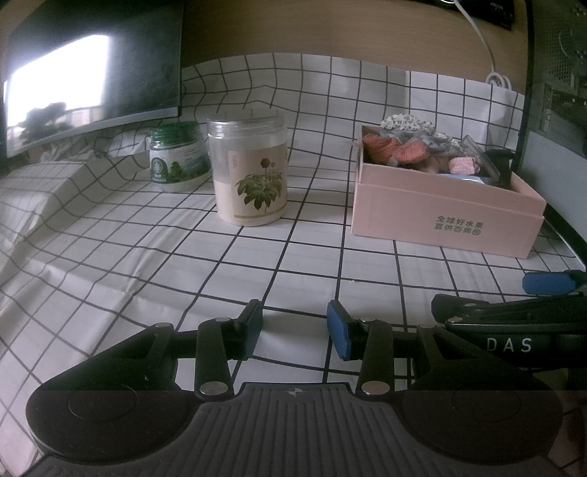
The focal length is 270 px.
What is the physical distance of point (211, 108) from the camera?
0.41m

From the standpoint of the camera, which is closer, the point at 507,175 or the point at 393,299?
the point at 393,299

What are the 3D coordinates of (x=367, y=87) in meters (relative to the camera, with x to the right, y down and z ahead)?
(0.109, -0.239, 0.359)

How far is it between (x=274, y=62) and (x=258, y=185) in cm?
26.3

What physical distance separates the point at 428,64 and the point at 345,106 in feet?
0.53

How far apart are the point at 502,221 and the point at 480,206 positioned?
0.098 ft

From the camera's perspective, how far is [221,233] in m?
0.25

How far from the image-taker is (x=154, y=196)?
0.33m

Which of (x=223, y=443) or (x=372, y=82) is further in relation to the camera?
(x=372, y=82)

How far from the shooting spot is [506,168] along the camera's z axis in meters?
0.23

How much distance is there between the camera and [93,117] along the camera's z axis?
1.158 feet

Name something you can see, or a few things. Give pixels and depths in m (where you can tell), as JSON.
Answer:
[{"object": "green-lidded jar", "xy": [178, 158], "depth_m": 0.295}, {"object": "flower label", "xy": [250, 173], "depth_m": 0.231}, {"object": "white cable", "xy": [485, 45]}, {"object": "monitor", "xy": [92, 81], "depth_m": 0.313}]

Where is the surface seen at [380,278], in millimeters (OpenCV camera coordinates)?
(63, 25, 195)

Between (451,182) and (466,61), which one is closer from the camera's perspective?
(451,182)

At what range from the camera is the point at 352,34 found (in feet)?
1.09

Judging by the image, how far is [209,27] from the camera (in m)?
0.35

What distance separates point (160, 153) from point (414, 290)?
300 millimetres

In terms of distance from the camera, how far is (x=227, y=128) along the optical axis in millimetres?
212
